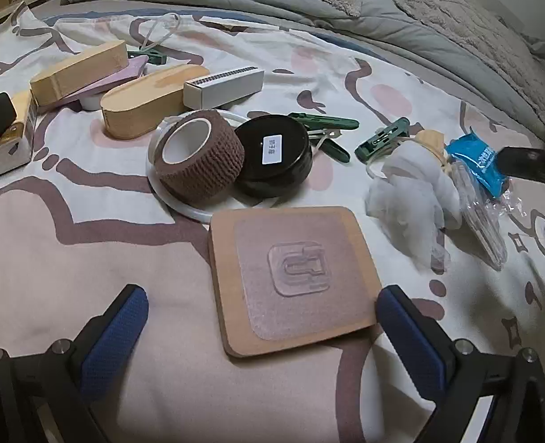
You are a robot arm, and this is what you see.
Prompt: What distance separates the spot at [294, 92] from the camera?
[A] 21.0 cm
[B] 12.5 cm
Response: A

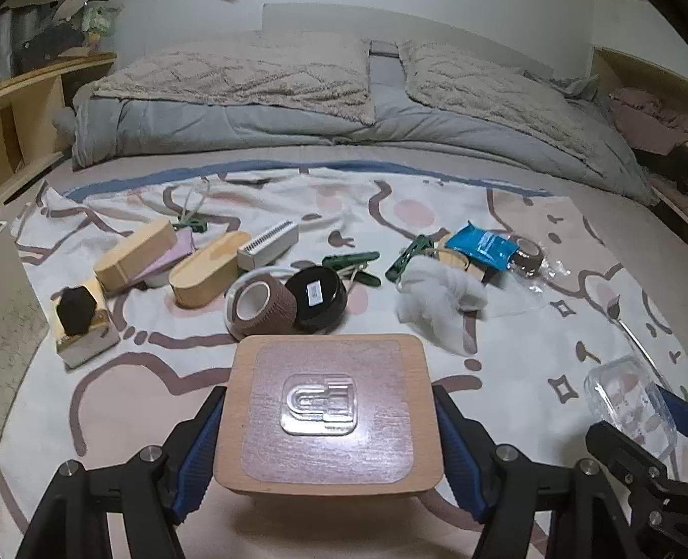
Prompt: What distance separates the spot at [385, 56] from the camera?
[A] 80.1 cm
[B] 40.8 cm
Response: A

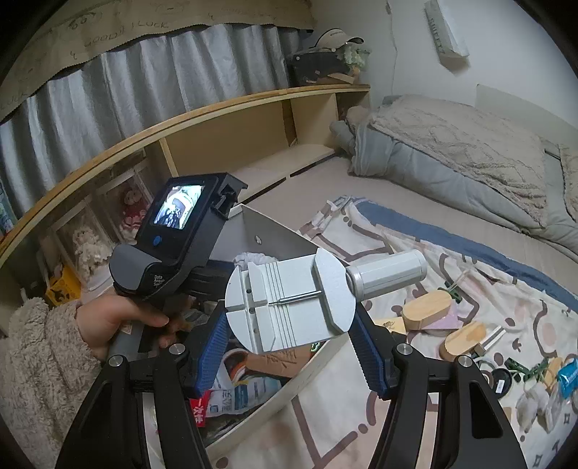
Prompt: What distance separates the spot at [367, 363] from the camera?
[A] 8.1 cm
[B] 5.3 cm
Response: A

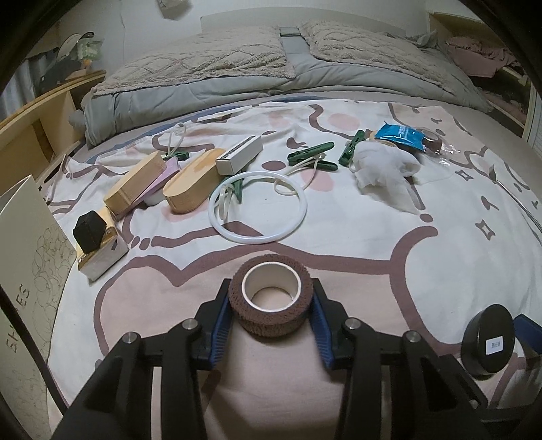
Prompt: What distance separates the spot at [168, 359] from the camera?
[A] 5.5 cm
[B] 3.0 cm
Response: A

